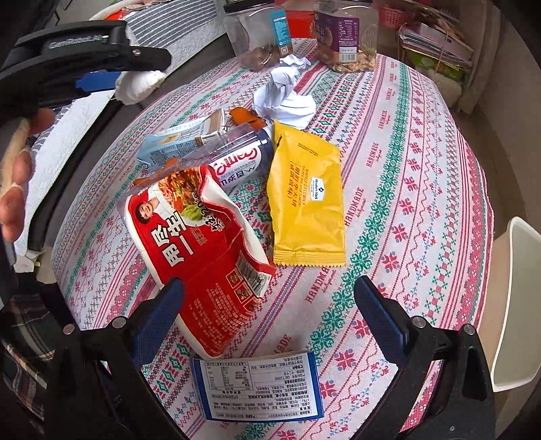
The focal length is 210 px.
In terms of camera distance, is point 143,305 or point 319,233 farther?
point 319,233

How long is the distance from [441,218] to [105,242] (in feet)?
1.29

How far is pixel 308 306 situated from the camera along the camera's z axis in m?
0.15

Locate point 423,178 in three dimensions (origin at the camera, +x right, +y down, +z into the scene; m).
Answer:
(0.163, -0.046, 0.176)

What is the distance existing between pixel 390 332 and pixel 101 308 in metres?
0.28

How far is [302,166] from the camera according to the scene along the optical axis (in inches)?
7.06

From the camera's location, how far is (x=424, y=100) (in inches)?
8.65

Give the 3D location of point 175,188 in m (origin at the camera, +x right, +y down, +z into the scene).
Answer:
(-0.071, -0.024, 0.141)

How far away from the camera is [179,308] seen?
0.10m

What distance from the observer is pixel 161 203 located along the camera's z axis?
0.14 meters

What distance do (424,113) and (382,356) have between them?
30.8cm

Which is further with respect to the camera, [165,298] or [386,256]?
[386,256]

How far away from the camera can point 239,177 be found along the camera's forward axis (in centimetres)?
17.8

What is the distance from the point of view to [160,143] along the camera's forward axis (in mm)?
218

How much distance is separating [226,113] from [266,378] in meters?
0.32

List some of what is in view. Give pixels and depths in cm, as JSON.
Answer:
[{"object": "tablecloth", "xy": [406, 190], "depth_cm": 17.2}]

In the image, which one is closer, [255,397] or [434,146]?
[255,397]

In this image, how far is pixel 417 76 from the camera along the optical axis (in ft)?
0.88
